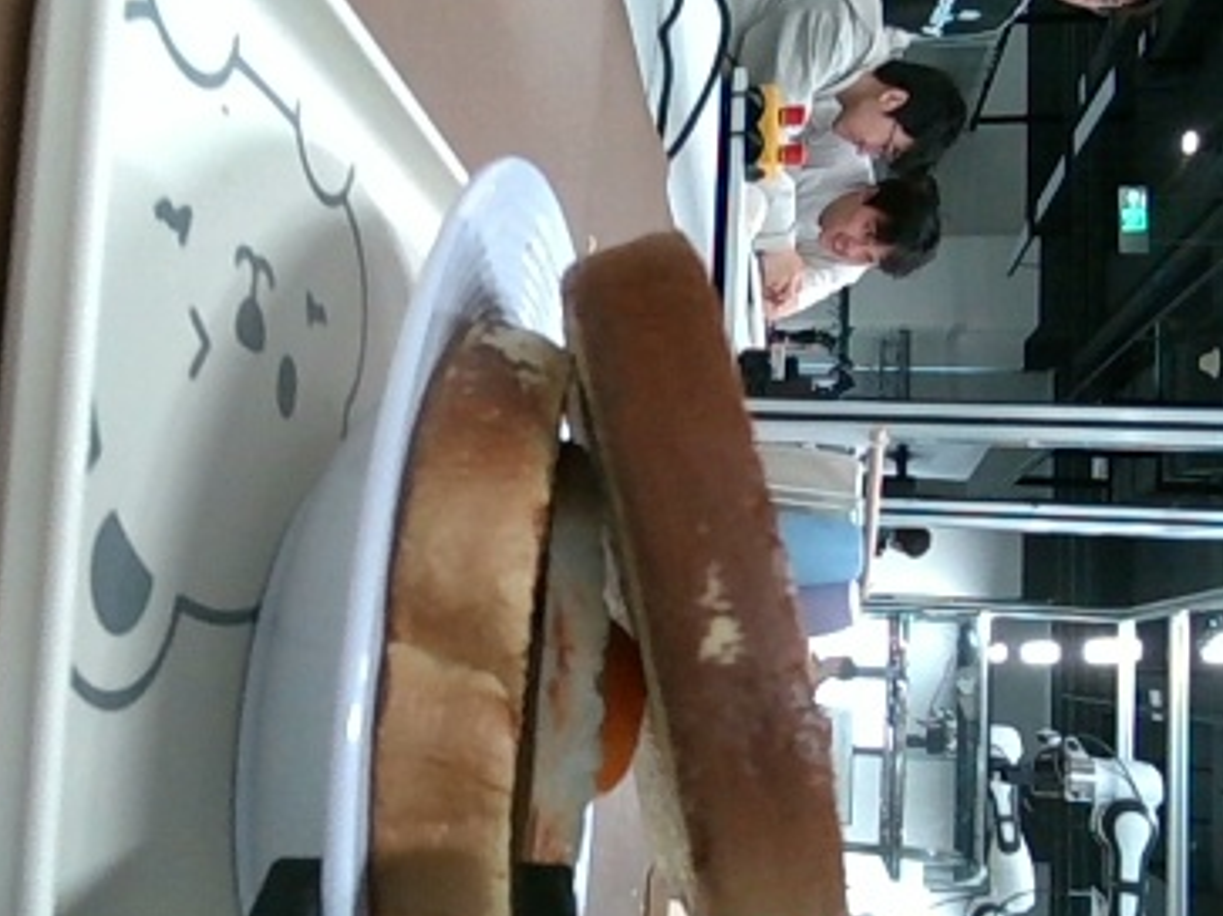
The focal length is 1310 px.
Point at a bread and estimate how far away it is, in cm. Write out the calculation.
Pixel: (739, 735)
Opposite edges: (627, 600), (787, 575)
Size in the image = sqrt((787 - 627)**2 + (600 - 575)**2) = 162 px
Actual size ~ 2.2 cm
Distance from the camera = focal length * actual size / size in the image = 1310 * 2.2 / 162 = 17.8 cm
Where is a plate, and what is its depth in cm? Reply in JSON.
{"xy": [500, 257], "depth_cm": 22.4}
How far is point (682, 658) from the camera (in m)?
0.177
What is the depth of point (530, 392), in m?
0.192
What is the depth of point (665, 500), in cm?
18.2
